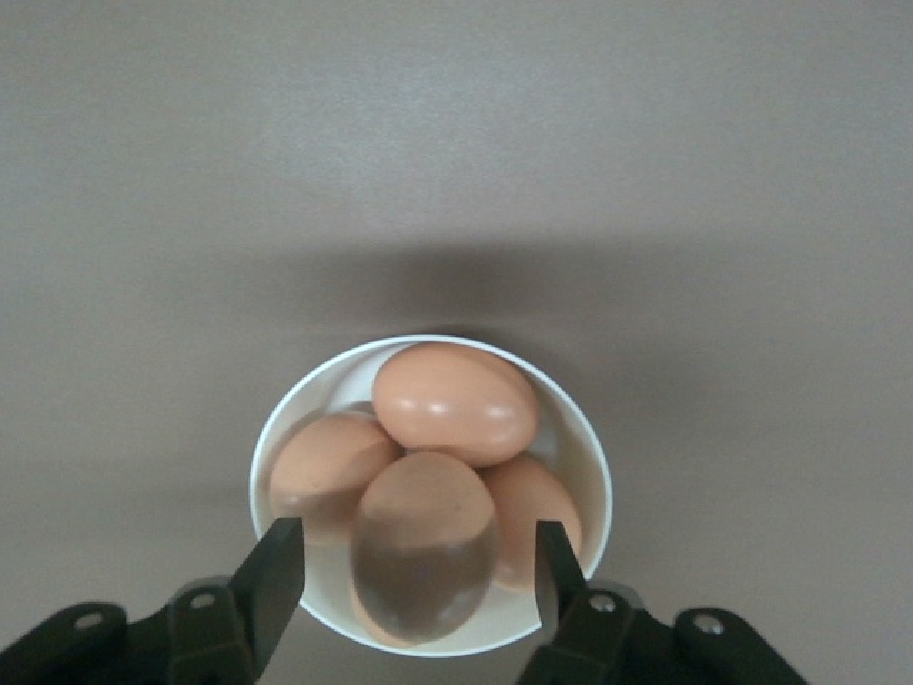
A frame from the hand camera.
### To get to the orange-brown egg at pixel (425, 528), does the bowl at pixel (337, 386) need to travel up or down in the frame?
down

### Is the orange-brown egg narrower than 2 cm or not?
no

